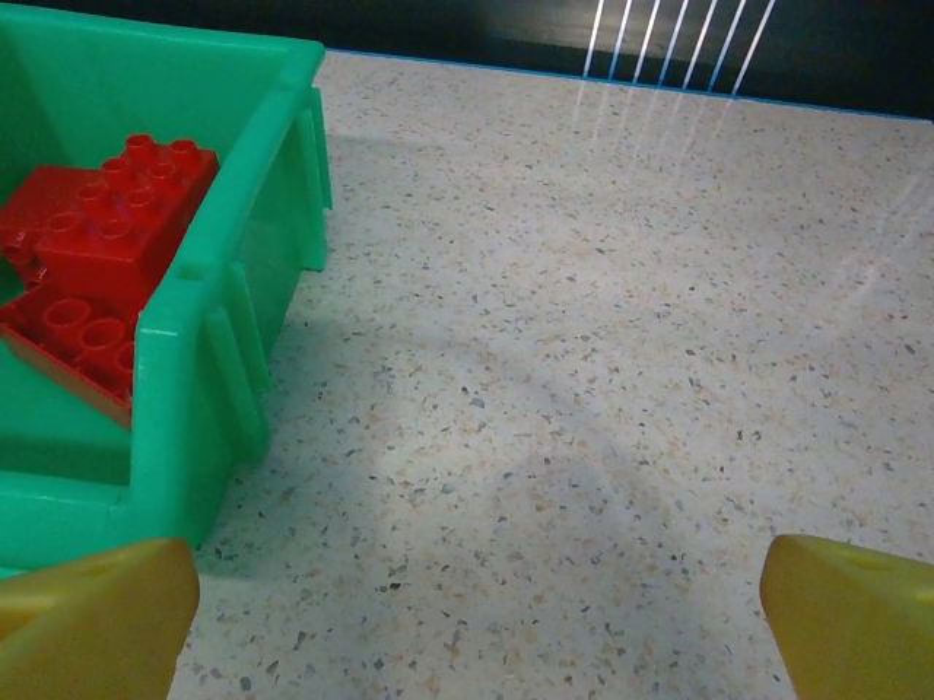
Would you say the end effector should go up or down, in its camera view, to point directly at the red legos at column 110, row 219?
up
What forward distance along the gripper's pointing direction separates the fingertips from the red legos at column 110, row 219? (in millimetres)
115
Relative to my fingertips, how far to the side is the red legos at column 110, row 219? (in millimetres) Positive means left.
118
